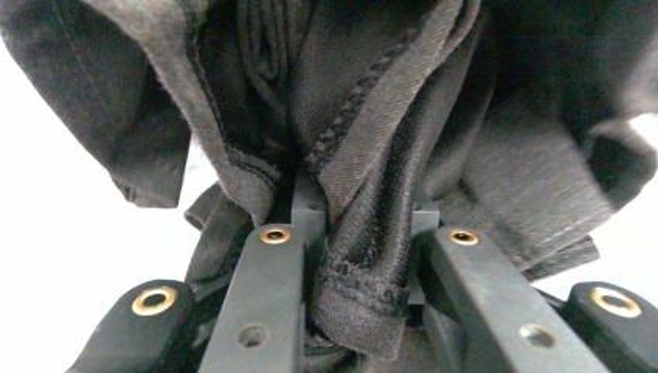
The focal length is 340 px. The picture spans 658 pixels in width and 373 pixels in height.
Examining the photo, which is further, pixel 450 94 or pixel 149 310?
pixel 450 94

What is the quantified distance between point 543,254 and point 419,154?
1.70 inches

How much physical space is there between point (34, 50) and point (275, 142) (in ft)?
0.184

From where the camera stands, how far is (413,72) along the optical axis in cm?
7.2

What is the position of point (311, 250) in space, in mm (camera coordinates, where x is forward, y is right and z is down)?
(81, -4, 15)

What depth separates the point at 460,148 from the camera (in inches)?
3.85

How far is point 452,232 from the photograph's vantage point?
75 mm

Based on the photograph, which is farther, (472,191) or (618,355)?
(472,191)

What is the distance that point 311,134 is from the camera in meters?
0.091

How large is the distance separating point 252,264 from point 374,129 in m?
0.038

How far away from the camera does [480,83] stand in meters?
0.098

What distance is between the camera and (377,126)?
7.4 centimetres

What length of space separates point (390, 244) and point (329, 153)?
26 millimetres

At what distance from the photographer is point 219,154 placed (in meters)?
0.076

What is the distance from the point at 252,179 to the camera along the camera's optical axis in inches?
3.31

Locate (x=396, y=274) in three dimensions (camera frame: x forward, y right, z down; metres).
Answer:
(0.076, 0.015, 0.020)

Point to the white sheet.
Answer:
(70, 257)
